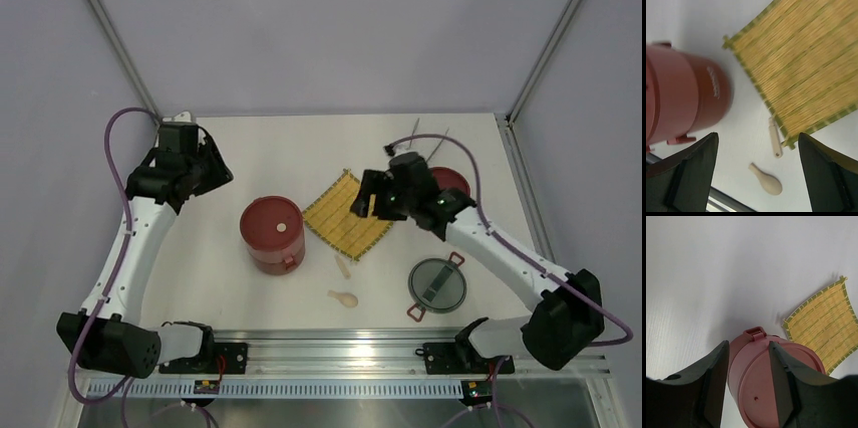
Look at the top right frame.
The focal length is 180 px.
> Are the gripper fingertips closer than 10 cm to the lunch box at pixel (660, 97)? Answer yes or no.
No.
